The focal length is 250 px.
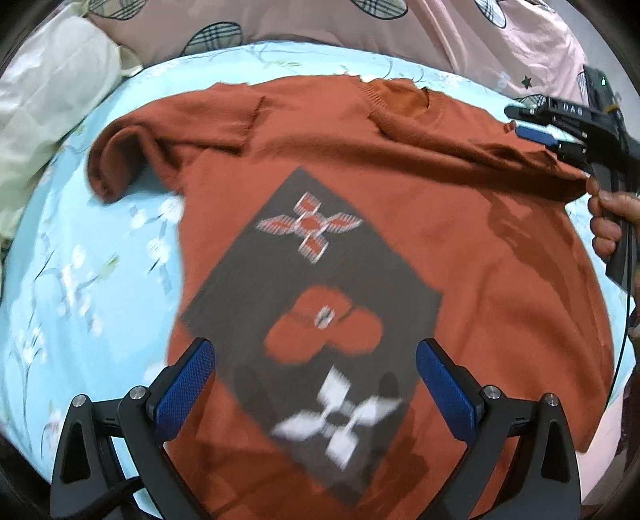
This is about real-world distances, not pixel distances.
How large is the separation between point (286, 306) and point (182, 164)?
0.15 meters

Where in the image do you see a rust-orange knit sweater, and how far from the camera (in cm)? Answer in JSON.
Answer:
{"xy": [500, 280], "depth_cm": 16.9}

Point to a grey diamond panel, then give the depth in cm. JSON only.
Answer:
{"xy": [320, 288], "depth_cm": 15.5}

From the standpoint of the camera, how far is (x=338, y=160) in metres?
0.21

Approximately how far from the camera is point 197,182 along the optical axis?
170 mm

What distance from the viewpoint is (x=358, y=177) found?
0.21m

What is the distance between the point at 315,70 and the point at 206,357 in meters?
0.41

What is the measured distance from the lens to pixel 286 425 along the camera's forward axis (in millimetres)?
114

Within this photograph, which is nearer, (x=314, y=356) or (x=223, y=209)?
(x=314, y=356)

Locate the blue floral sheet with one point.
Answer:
[80, 280]

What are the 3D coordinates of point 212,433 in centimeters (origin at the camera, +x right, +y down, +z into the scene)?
(-5.7, 9.2, 10.5)

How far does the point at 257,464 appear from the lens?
101 millimetres

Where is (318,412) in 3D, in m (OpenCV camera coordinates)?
(0.002, 0.080, 0.120)

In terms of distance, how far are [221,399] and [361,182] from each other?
0.20 metres

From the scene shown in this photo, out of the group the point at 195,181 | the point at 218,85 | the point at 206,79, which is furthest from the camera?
the point at 206,79

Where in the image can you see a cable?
(624, 340)

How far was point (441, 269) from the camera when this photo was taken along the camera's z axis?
6.78 inches

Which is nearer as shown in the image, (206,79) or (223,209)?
(223,209)

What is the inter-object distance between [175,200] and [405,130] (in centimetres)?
23.5

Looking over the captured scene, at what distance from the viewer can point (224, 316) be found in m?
0.14

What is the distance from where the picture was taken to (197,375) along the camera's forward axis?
90 millimetres
